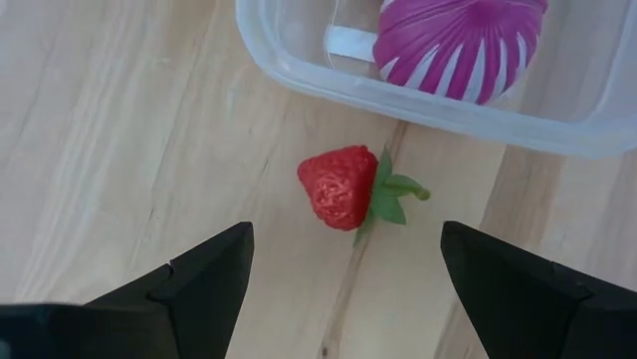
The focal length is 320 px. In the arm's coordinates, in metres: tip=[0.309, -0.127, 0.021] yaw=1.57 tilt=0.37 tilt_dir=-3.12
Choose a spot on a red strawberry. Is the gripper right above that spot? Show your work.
Red strawberry: pixel (336, 174)
Spot straight below the gripper: (348, 234)
Gap right in the image ≈ -0.005 m
Gap up in the image ≈ 0.022 m
Image right, in the arm's axes = (cos(yaw), sin(yaw)) = (cos(1.57), sin(1.57)) = (0.001, 1.000)
Image up, in the arm's axes = (-sin(yaw), cos(yaw)) = (-1.000, 0.001)
Move = gap right * image right + gap up * image up = -0.005 * (0.001, 1.000) + 0.022 * (-1.000, 0.001) = (-0.022, -0.005) m
Goal = tip + move = (0.309, -0.127) + (-0.022, -0.005) = (0.287, -0.132) m
Length of the move = sqrt((-0.022)^2 + (-0.005)^2) = 0.023 m
Lined up (within 0.02 m)? 0.023 >= 0.02, so no
